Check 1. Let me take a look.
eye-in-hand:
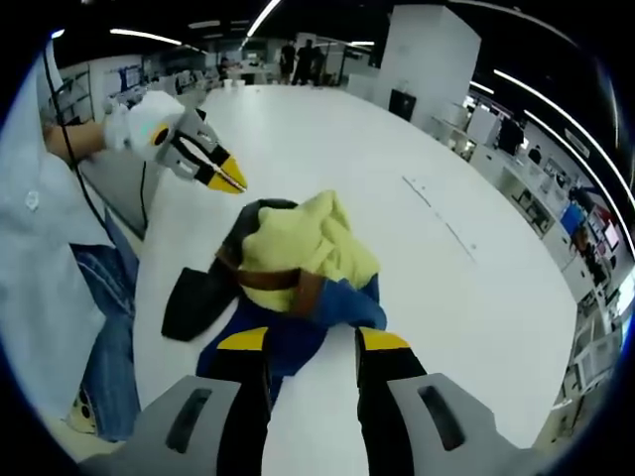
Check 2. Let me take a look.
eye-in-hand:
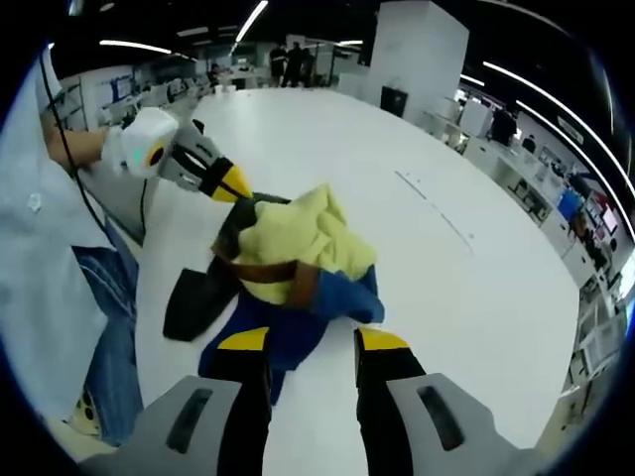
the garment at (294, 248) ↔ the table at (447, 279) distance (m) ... 0.248
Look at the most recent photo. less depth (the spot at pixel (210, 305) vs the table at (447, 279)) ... spot at pixel (210, 305)
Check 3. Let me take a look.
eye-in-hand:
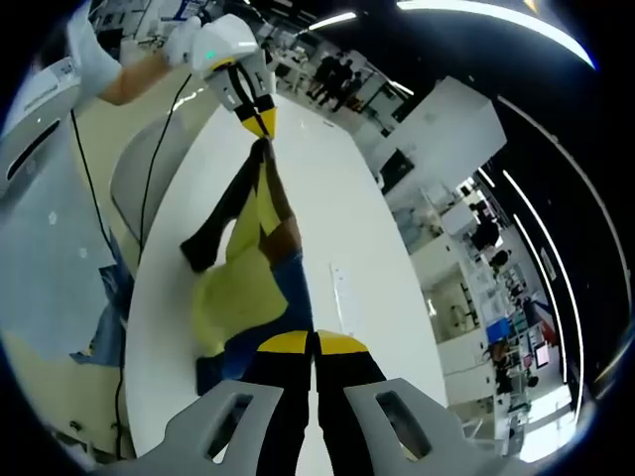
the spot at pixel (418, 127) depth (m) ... 2.652
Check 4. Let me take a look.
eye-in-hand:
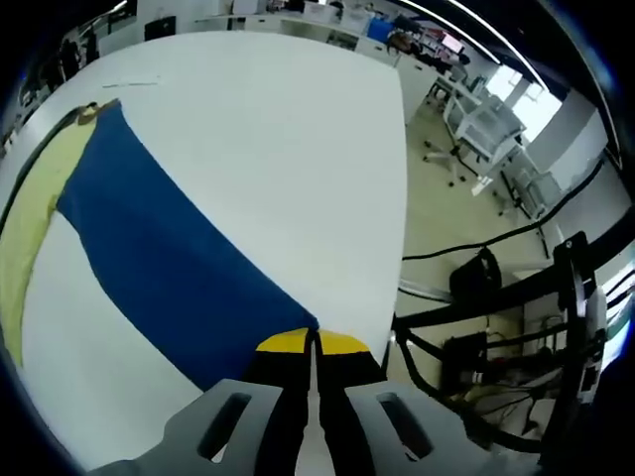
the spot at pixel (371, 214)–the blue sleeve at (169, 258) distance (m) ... 0.170
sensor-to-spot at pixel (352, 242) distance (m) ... 0.167
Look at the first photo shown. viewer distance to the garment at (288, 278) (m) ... 0.184
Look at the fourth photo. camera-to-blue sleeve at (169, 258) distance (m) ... 0.124
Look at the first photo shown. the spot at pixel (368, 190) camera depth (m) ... 0.420
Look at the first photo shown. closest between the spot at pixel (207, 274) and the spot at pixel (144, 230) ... spot at pixel (207, 274)
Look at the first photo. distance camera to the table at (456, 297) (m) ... 0.263
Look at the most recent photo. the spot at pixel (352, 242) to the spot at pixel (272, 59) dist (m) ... 0.443
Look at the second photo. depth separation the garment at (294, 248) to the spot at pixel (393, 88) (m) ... 1.845
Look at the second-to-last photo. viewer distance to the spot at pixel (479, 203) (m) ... 3.837
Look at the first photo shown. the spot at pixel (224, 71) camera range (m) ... 3.712
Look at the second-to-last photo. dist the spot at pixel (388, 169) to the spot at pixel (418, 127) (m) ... 1.024
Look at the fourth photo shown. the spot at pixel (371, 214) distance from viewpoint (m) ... 0.184
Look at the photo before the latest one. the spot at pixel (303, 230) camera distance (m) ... 0.746
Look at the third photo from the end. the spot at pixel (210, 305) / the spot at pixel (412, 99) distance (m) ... 3.083
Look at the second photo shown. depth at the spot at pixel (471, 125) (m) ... 1.539
